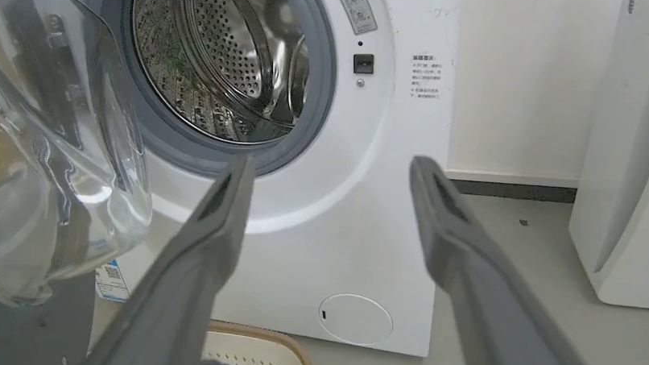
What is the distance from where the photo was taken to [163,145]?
56.0 cm

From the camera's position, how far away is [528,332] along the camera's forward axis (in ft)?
0.211

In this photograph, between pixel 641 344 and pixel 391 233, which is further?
pixel 641 344

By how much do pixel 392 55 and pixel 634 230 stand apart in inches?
19.78

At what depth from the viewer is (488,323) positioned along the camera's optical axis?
2.67 inches

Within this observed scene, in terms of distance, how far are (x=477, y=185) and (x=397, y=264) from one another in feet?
1.774

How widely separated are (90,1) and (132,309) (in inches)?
20.85

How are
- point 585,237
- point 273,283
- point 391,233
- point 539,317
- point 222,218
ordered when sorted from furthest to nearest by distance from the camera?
point 585,237, point 273,283, point 391,233, point 222,218, point 539,317

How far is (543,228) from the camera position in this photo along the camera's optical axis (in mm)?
906

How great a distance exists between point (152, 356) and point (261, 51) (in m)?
0.840

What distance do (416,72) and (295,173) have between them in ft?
0.688

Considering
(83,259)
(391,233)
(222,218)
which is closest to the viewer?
(222,218)

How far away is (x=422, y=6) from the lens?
0.365 m

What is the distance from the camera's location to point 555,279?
0.778m

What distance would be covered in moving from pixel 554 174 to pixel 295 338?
69.6 cm

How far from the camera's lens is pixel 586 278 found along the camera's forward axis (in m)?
0.776

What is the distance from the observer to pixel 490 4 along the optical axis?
77.6 centimetres

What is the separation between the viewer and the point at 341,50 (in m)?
0.427

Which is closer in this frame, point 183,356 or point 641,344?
point 183,356

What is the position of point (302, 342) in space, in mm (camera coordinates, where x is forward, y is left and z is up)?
(690, 37, -266)

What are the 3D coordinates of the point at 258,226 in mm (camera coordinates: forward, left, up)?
(574, 93, -62)

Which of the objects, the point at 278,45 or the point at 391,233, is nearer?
the point at 391,233

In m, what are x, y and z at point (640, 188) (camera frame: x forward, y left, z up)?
(0.602, -0.487, -0.010)
